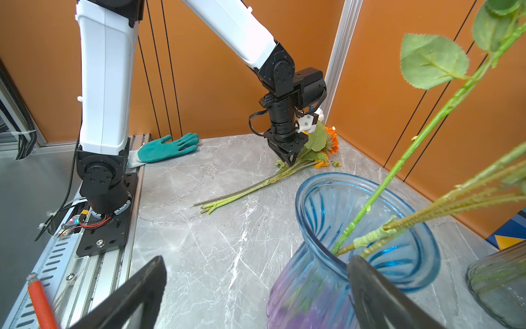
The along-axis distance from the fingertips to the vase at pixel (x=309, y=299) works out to 1.5in.
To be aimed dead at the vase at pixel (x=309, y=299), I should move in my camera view down.
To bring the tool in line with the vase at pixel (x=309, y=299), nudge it right.
